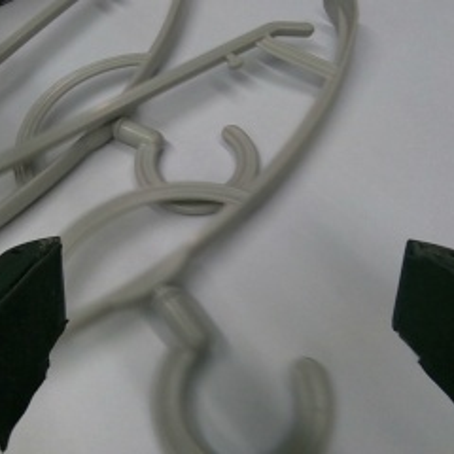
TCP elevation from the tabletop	7.1 centimetres
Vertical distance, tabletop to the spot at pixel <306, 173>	0.0 centimetres
